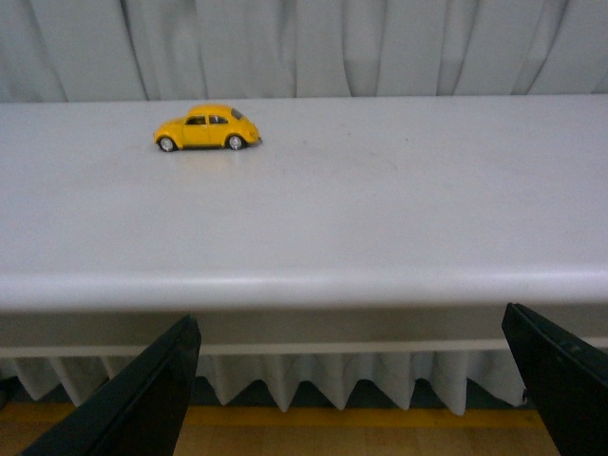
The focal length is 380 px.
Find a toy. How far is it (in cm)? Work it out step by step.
Location: (210, 125)
Edges: (157, 129), (254, 126)
Span in pixels = √((254 − 157)² + (129 − 126)²) = 97 px
Actual span ≈ 11.7 cm
Depth = focal length × actual span / span in pixels = 380 × 11.7 / 97 = 45.8 cm
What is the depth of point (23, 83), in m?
0.594
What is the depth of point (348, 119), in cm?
55.2
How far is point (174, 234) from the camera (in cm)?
30.1
